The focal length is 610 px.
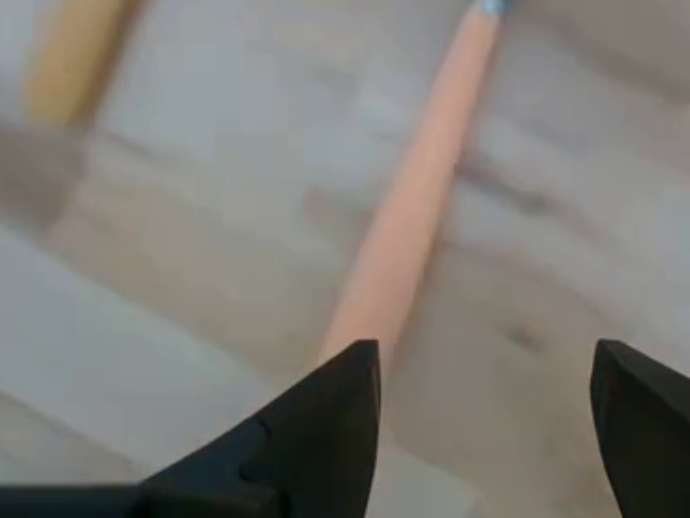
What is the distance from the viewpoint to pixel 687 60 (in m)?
0.17

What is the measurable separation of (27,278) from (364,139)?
0.369ft

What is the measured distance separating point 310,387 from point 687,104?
0.15 m

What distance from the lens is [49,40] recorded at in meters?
0.20

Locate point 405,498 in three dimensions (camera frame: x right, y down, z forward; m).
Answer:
(0.019, 0.072, 0.180)

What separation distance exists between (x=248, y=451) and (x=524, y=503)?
0.14 meters

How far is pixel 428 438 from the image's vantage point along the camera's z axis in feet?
0.59

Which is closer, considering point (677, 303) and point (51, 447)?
point (677, 303)

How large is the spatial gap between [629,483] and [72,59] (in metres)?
0.19

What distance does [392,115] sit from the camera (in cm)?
18.0

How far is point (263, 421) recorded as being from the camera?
0.07 metres

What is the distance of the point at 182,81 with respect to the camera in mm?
191

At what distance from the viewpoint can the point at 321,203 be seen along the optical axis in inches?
7.25

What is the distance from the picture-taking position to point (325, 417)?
0.07 m

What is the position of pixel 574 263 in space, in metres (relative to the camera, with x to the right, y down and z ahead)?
(0.068, 0.001, 0.171)

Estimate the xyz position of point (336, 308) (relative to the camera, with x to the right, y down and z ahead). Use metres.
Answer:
(-0.002, 0.015, 0.184)

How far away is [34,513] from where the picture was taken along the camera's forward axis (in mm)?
36

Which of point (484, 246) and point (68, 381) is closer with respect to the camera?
point (484, 246)

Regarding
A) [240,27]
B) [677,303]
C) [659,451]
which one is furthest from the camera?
[240,27]

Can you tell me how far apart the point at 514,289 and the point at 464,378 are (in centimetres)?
3.0

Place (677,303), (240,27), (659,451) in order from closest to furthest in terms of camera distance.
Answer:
(659,451) < (677,303) < (240,27)
